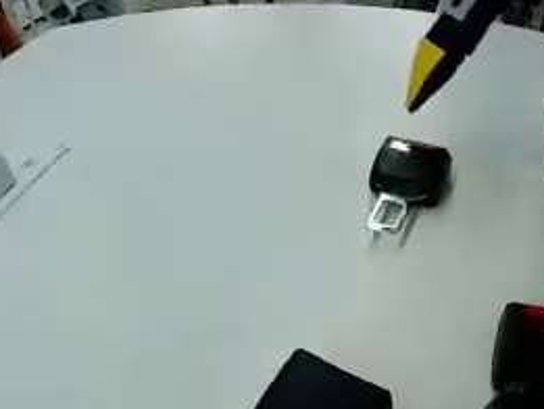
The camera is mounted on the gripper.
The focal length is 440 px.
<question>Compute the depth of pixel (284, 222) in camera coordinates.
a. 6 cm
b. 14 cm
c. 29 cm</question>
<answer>c</answer>
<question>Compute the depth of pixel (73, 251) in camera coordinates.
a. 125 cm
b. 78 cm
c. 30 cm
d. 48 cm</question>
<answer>c</answer>
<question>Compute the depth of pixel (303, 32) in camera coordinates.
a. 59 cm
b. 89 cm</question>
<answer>a</answer>
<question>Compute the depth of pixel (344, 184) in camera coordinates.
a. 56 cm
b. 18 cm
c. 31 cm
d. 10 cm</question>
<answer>c</answer>
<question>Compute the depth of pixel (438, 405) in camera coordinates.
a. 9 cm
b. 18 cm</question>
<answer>b</answer>
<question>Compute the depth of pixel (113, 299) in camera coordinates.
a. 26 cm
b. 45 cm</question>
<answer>a</answer>
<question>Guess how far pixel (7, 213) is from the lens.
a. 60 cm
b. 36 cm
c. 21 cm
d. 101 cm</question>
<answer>b</answer>
